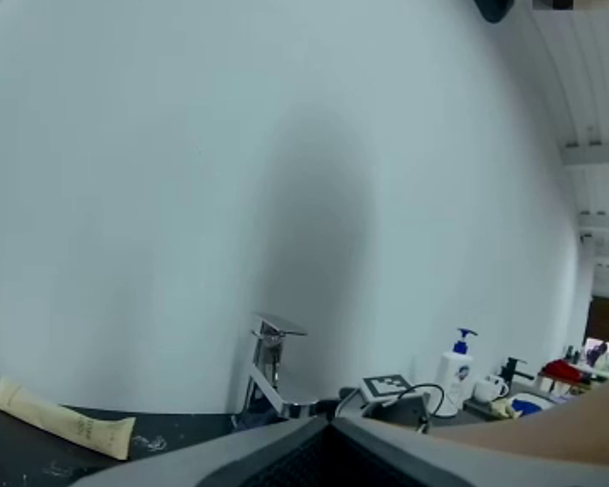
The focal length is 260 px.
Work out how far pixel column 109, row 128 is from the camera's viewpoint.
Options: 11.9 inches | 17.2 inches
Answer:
11.9 inches
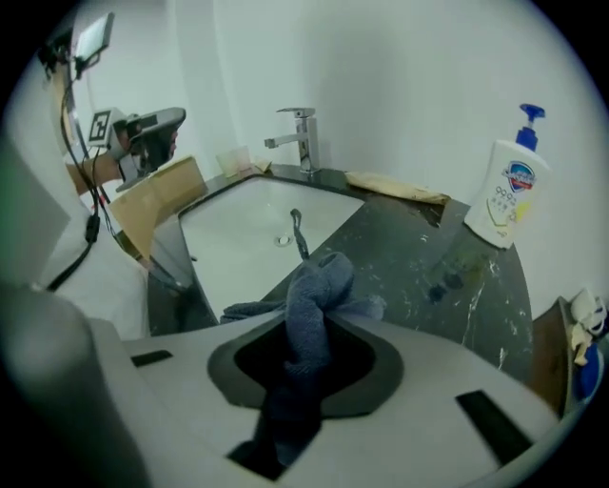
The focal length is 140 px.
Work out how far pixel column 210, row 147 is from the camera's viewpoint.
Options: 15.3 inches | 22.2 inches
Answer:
22.2 inches
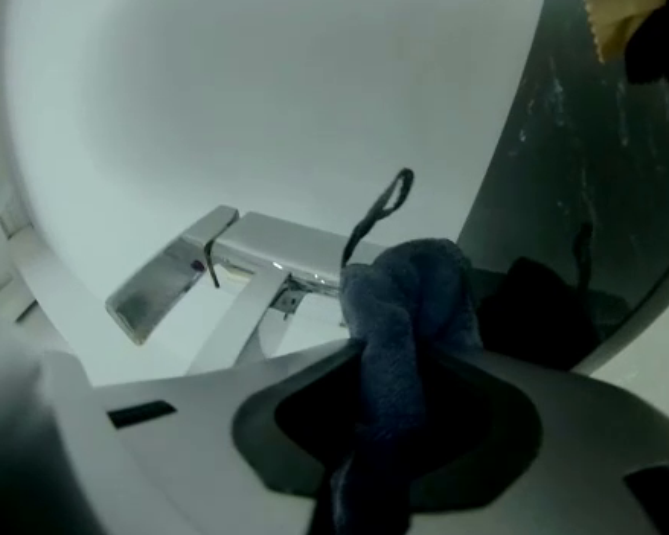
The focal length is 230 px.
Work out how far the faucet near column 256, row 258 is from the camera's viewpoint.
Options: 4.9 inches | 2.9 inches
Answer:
4.9 inches
